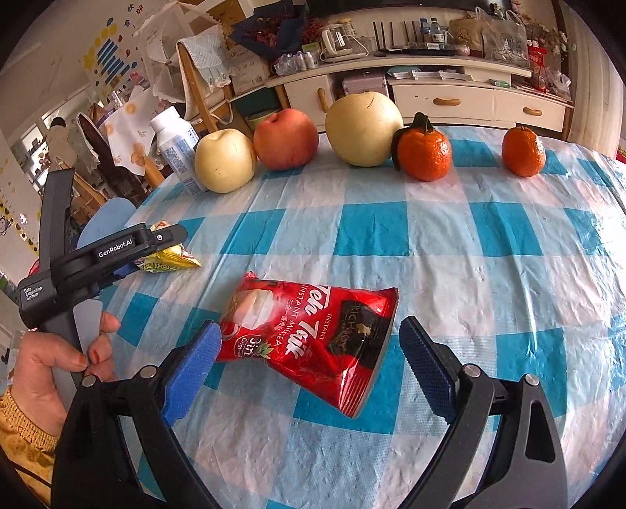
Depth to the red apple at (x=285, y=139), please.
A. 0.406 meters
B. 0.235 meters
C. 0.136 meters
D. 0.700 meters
B
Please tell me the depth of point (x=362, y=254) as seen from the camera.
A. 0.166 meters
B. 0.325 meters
A
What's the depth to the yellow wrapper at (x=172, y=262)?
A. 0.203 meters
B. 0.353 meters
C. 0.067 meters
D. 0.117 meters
A
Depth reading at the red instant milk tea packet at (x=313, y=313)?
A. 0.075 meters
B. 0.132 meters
B
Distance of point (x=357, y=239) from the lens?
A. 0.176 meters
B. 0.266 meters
A
